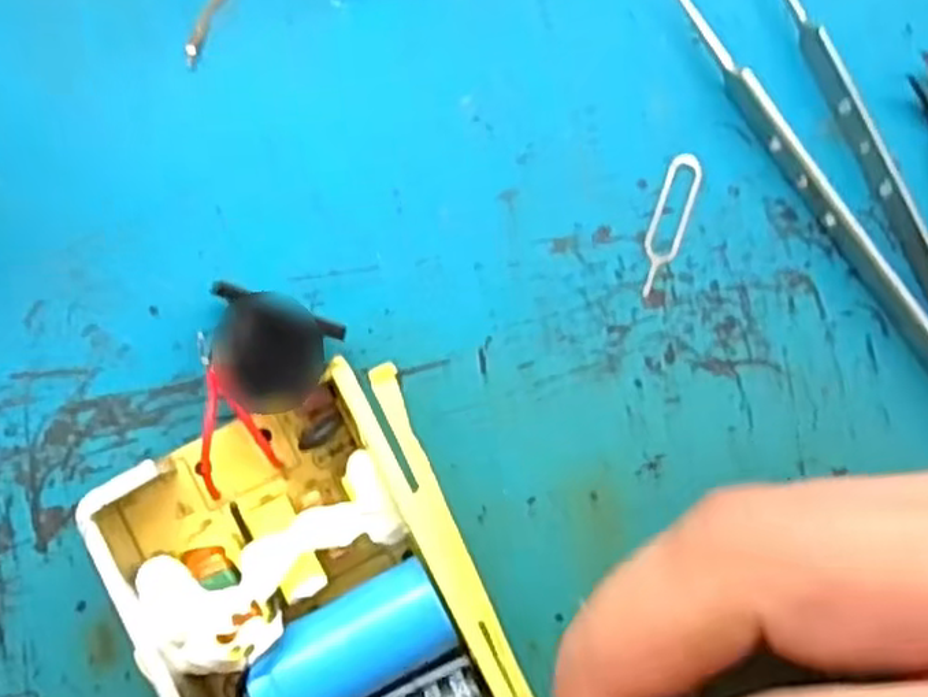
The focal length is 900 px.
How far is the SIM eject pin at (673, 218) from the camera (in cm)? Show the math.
Endpoints: (692, 154), (643, 299)
Real size ≈ 3.3 cm
Apparent size = √((692 - 643)² + (299 - 154)²) = 153 px
Depth = focal length × real size / apparent size = 900 × 3.3 / 153 = 19.4 cm
